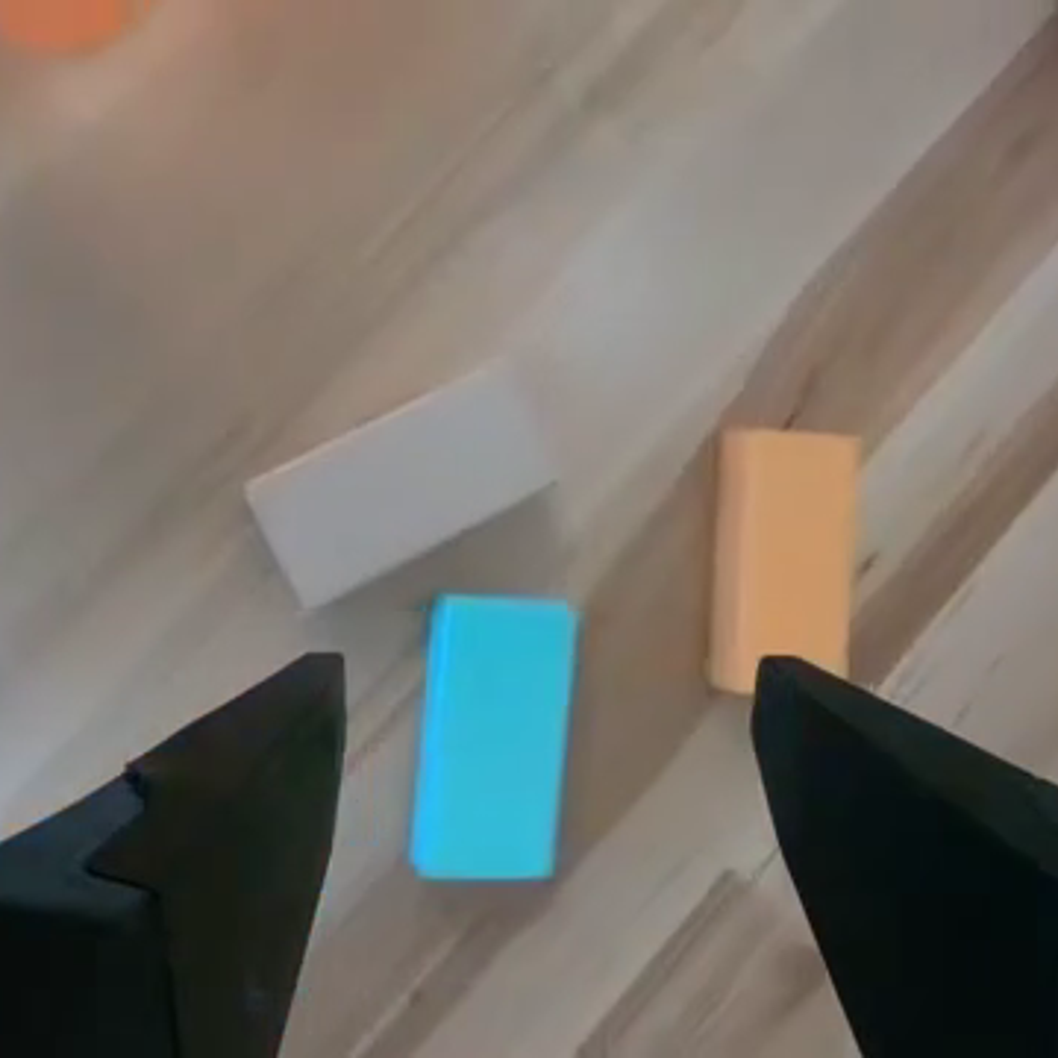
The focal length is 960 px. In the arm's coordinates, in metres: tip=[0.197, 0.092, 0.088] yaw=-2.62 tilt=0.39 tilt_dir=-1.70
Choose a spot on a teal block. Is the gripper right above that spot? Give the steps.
Teal block: at (504, 642)
Going straight down, the gripper lands at: (414, 607)
Offset right in the picture ≈ 0.017 m
Offset up in the picture ≈ -0.006 m
Picture right, in the arm's axes = (cos(yaw), sin(yaw)) = (cos(-2.62), sin(-2.62)) = (-0.867, -0.498)
Picture up, in the arm's axes = (-sin(yaw), cos(yaw)) = (0.498, -0.867)
Move = offset right · picture right + offset up · picture up = 0.017 · (-0.867, -0.498) + (-0.006) · (0.498, -0.867) = (-0.018, -0.003) m
New position = tip + move = (0.197, 0.092) + (-0.018, -0.003) = (0.179, 0.089) m
Distance to move = √((-0.018)² + (-0.003)²) = 0.018 m
Lined up (within 0.02 m)? 0.018 < 0.02, so yes
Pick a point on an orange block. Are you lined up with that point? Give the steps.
Orange block: at (789, 471)
Going straight down, the gripper lands at: (414, 607)
Offset right in the picture ≈ 0.085 m
Offset up in the picture ≈ 0.031 m
Picture right, in the arm's axes = (cos(yaw), sin(yaw)) = (cos(-2.62), sin(-2.62)) = (-0.867, -0.498)
Picture up, in the arm's axes = (-sin(yaw), cos(yaw)) = (0.498, -0.867)
Move = offset right · picture right + offset up · picture up = 0.085 · (-0.867, -0.498) + 0.031 · (0.498, -0.867) = (-0.058, -0.069) m
New position = tip + move = (0.197, 0.092) + (-0.058, -0.069) = (0.139, 0.023) m
Distance to move = √((-0.058)² + (-0.069)²) = 0.090 m
Lined up (within 0.02 m)? 0.090 ≥ 0.02, so no
